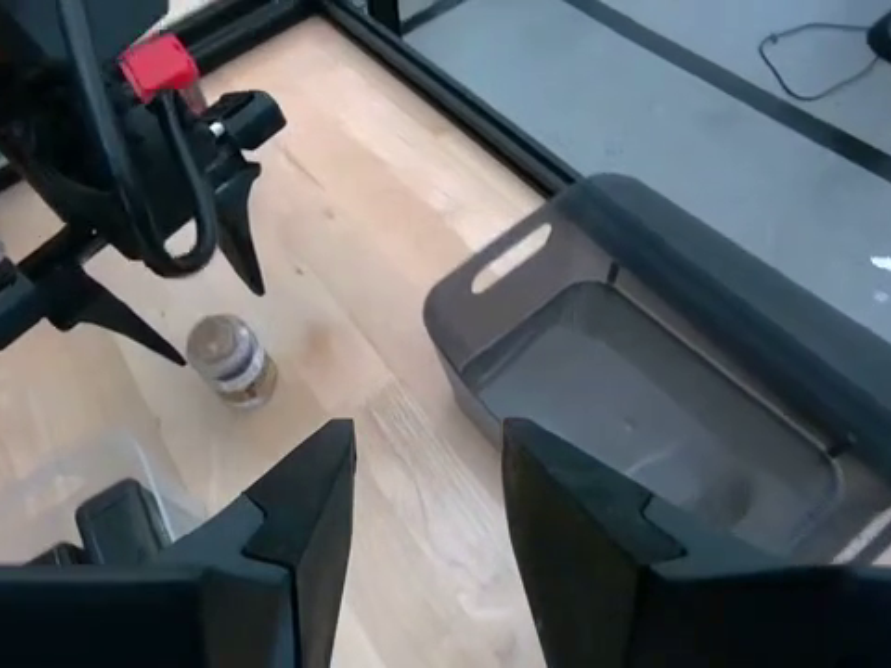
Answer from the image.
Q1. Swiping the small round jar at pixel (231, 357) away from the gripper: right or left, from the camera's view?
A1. Left

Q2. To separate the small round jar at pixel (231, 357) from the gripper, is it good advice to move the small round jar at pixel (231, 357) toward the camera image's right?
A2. No

